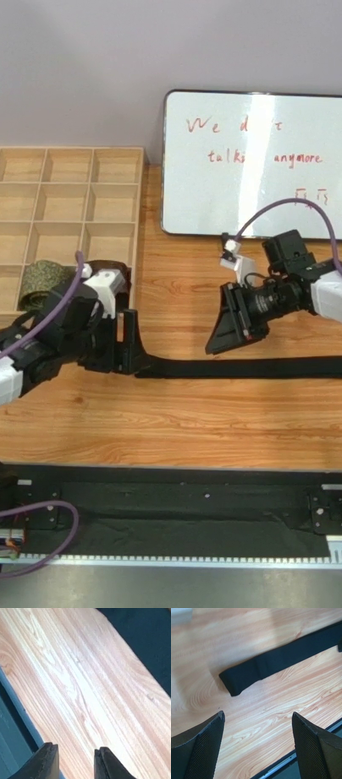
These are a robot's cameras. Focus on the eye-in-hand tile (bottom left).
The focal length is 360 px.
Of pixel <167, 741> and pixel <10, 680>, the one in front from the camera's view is pixel <167, 741>.
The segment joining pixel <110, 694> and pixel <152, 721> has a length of 1.6 inches.
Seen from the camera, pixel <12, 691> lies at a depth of 15.2 inches.
